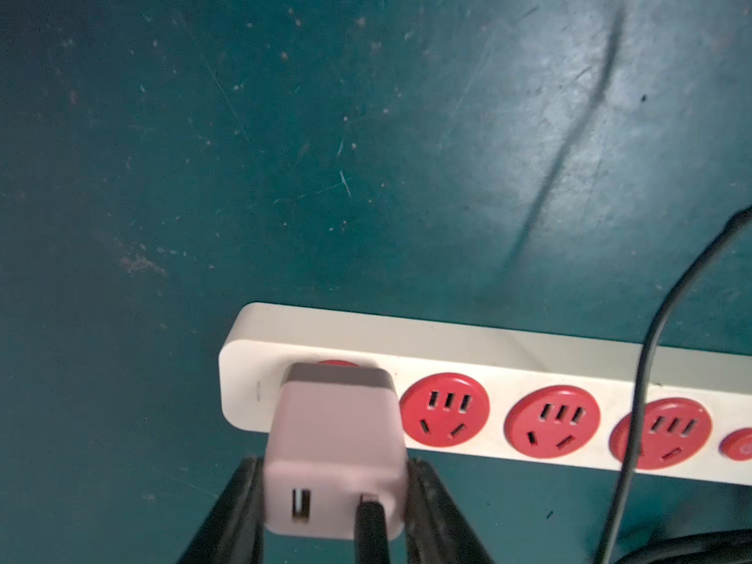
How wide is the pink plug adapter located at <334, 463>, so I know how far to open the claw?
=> About 38mm.
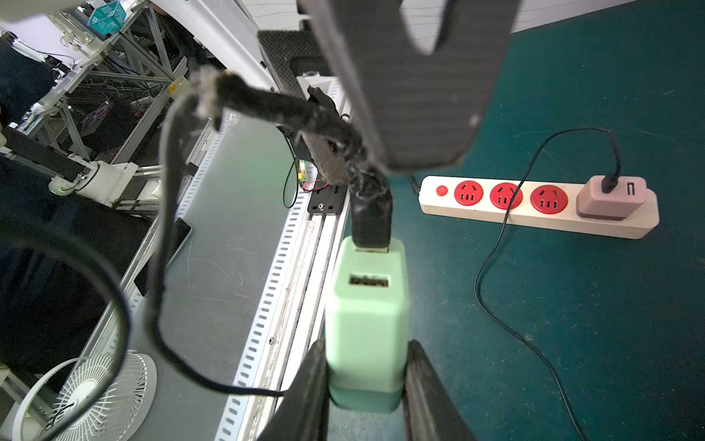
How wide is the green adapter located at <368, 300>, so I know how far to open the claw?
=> About 25mm.
